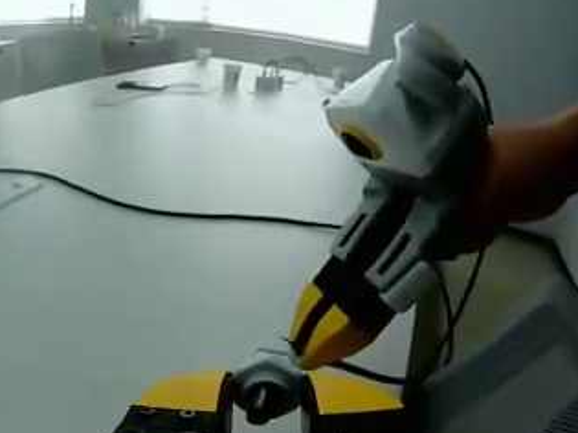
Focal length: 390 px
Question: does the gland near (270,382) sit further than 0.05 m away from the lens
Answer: yes

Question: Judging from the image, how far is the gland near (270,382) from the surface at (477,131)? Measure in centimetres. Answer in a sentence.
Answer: Between the gland near (270,382) and the surface at (477,131), the distance is 17.3 cm.

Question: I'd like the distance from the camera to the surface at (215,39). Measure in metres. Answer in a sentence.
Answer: In this image, the depth of the surface at (215,39) is roughly 2.637 m.

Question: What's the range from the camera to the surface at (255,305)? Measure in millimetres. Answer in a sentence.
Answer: The surface at (255,305) appears at a camera distance of 402 mm.

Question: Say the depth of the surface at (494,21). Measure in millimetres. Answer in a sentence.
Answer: The estimated depth of the surface at (494,21) from the camera is 1923 mm.

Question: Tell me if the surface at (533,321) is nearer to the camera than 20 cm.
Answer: no

